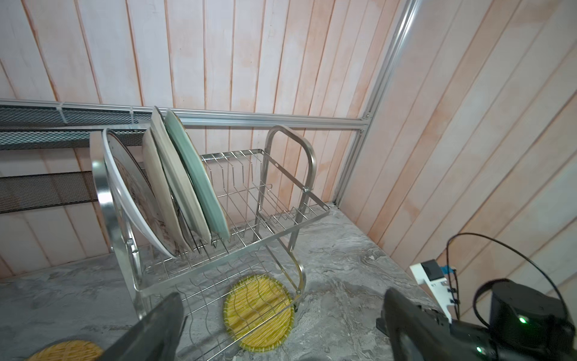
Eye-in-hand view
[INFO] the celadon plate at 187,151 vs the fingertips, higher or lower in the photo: higher
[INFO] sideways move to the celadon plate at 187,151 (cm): left: 10.3
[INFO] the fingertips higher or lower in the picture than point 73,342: higher
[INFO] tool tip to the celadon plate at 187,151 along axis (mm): 157
